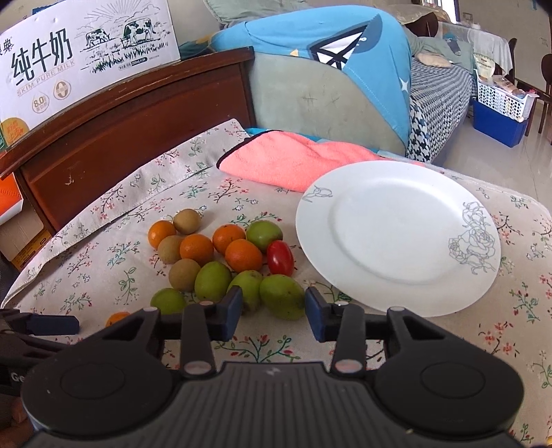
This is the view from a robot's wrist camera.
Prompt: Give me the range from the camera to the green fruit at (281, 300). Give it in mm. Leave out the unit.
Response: 166

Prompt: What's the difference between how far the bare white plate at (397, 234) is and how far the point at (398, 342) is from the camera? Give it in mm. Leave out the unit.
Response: 154

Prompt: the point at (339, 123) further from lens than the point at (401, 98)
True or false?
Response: True

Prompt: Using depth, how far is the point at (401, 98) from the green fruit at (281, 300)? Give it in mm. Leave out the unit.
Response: 339

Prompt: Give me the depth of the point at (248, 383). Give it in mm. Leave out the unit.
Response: 52

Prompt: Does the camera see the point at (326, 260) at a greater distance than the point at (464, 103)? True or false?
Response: False

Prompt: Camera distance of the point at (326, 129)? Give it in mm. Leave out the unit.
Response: 432

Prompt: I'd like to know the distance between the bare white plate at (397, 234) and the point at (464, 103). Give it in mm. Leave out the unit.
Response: 1311

